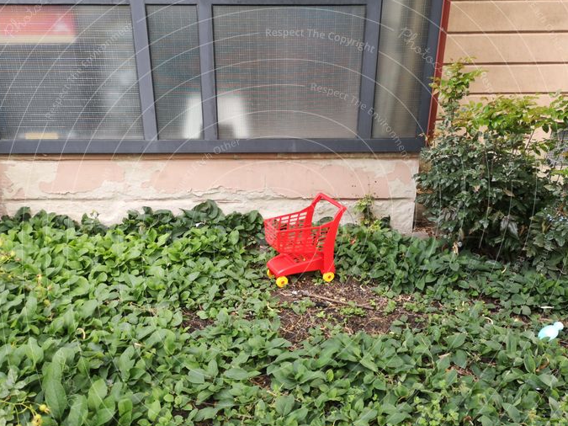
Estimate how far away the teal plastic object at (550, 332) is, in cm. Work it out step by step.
Edge pixels: (537, 337), (563, 326)
Actual span ≈ 18.1 cm
Span in pixels = sqrt((563 - 537)^2 + (337 - 326)^2) = 28 px
Focal length ≈ 450 px
Distance from the camera = focal length * actual span / span in pixels = 450 * 18.1 / 28 = 290.9 cm
